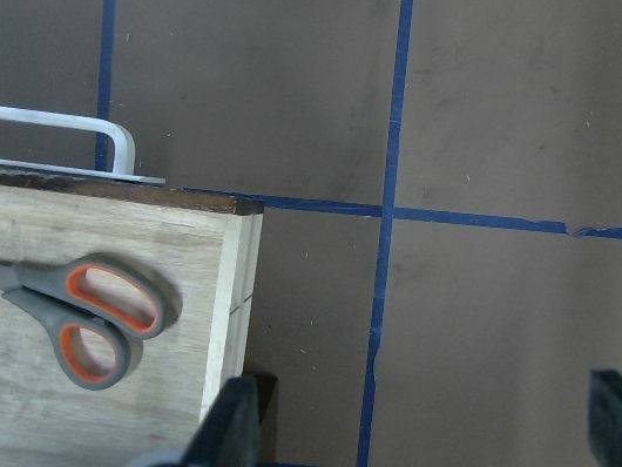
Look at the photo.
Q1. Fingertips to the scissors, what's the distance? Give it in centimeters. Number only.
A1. 27.8

